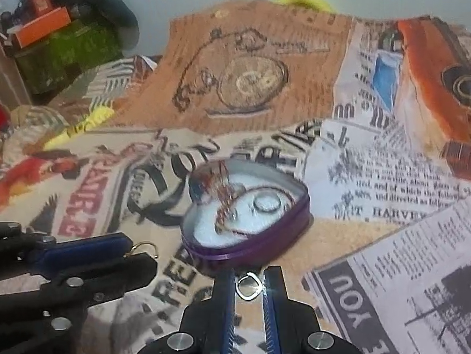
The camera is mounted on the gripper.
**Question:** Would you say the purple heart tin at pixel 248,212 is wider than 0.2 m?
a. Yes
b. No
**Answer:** b

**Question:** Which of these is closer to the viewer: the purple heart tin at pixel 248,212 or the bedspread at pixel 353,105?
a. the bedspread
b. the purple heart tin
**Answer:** b

